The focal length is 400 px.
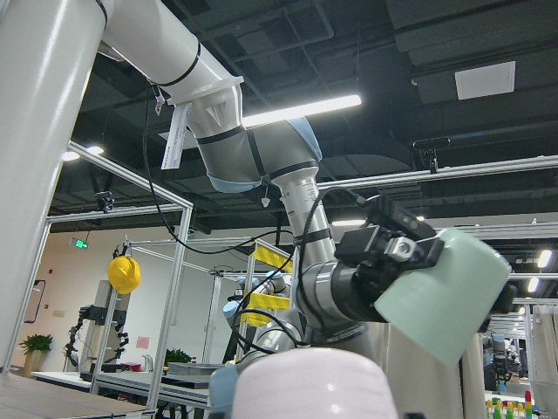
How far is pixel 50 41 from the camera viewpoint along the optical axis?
526 millimetres

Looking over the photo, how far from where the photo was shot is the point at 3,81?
487 mm

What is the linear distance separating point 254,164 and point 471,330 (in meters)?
0.583

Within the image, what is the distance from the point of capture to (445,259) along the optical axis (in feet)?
1.414

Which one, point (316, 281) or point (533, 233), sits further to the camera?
point (533, 233)

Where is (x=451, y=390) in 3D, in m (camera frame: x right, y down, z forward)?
(0.716, 0.763, 1.684)

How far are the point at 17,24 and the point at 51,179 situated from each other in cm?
19.9

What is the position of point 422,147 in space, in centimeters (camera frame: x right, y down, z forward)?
(50.9, -21.5, 144.3)

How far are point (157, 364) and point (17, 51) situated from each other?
156.8cm

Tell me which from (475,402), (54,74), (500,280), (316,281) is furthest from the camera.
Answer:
(475,402)

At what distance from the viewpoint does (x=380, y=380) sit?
211 mm

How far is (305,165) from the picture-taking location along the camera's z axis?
885 millimetres

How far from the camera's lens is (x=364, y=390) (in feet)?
0.641

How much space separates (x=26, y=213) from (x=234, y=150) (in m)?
0.454

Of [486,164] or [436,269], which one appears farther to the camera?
[486,164]

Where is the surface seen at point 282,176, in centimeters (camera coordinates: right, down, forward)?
(0.4, -6.9, 89.0)

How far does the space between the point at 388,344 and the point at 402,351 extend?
73 mm

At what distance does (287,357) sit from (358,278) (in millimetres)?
350

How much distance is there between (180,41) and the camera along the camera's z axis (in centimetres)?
73.6

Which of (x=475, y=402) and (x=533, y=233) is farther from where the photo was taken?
(x=533, y=233)

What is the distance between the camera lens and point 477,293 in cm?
41.4

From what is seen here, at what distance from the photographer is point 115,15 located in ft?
2.054

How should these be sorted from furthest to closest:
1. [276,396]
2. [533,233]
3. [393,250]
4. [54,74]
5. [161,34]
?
[533,233], [161,34], [54,74], [393,250], [276,396]
